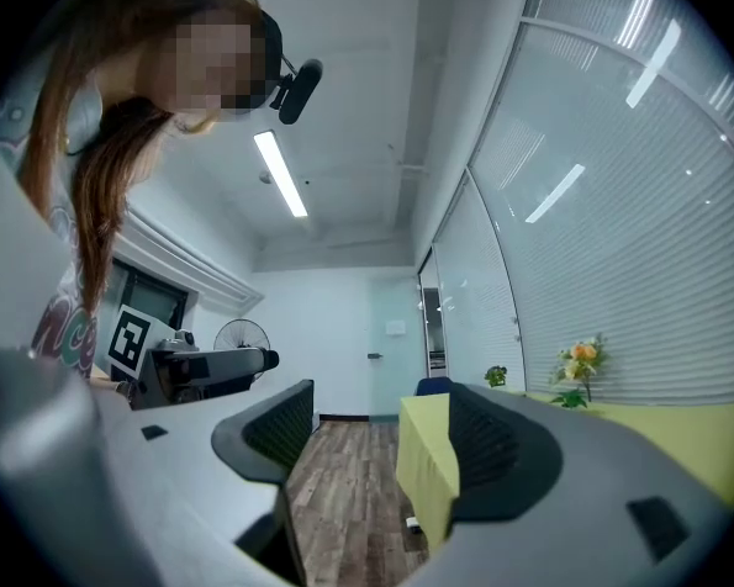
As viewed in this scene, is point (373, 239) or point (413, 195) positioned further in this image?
point (373, 239)

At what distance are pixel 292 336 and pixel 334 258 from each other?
1.515 meters

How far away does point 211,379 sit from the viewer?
0.135 meters

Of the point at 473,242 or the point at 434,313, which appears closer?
the point at 473,242

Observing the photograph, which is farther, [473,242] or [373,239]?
[373,239]

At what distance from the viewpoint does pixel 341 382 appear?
261.2cm

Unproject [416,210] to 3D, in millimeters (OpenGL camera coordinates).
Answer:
(813, 1388, -2867)

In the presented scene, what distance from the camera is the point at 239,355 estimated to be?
0.159 m

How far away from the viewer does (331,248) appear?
3.351 metres

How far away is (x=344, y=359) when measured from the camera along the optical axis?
2721 mm

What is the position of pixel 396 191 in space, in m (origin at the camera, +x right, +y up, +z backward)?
(0.451, 1.586, -2.649)

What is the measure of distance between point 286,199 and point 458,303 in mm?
2304

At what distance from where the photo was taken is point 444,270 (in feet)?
6.243

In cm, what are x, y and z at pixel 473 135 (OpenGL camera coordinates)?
(76.4, 116.4, -98.6)

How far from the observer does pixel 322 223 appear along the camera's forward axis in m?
3.370

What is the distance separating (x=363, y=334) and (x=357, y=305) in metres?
0.486

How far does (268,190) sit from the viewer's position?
98.15 inches

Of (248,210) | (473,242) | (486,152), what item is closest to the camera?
(486,152)

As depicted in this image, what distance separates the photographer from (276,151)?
1500 millimetres

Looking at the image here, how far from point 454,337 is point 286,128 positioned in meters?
2.982

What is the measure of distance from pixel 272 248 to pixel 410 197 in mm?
2763

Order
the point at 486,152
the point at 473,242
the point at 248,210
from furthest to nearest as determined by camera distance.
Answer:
the point at 248,210 → the point at 473,242 → the point at 486,152

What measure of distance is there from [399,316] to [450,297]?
1230 millimetres
